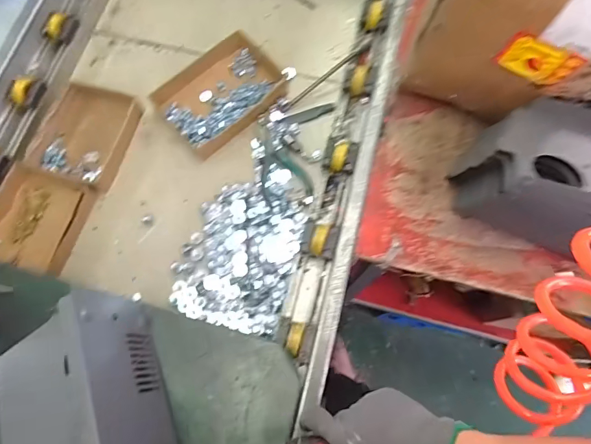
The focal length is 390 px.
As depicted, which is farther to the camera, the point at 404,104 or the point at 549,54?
the point at 404,104

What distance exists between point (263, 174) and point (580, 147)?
41.9 centimetres

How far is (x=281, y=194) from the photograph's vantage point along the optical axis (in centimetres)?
63.9

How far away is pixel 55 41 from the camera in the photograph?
69.3 centimetres

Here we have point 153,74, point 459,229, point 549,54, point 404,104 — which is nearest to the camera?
point 549,54

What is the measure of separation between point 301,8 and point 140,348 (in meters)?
0.690

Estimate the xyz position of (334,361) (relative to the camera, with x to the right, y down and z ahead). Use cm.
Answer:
(11.4, 40.9, 116.9)

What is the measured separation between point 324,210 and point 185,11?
502mm

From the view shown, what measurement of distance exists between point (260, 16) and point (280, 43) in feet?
0.236

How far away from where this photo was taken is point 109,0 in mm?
770

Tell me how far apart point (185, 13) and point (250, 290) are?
57.3 cm

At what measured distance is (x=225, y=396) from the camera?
1.611ft

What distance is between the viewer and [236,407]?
487 mm

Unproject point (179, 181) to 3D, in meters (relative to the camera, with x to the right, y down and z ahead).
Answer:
(-0.198, -0.069, 0.663)

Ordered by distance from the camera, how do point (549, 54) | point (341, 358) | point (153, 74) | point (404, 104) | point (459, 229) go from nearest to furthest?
1. point (549, 54)
2. point (459, 229)
3. point (404, 104)
4. point (153, 74)
5. point (341, 358)

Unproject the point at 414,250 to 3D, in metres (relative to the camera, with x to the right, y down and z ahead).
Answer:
(0.167, 0.041, 0.567)

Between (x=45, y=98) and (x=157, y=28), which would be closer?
(x=45, y=98)

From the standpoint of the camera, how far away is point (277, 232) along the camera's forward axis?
2.067ft

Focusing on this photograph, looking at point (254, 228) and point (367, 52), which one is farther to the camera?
point (367, 52)

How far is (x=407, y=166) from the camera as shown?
60.2cm

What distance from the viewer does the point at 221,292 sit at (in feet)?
1.983

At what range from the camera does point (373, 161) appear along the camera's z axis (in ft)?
1.991

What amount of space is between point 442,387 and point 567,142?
929 millimetres
